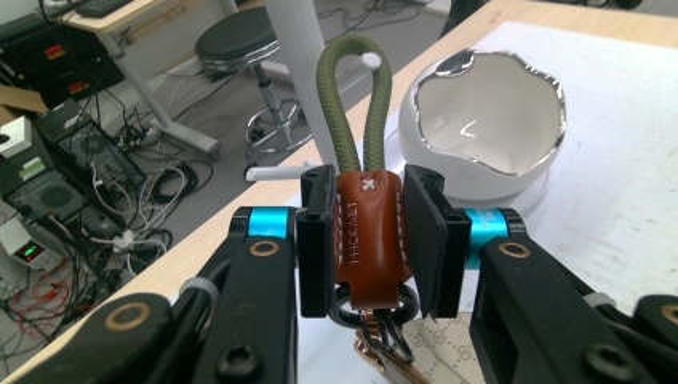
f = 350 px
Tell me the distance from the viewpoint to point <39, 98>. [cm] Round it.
203

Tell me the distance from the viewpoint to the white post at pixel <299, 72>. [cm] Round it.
16

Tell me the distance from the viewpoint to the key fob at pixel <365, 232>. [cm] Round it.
11

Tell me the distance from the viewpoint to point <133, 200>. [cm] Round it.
141

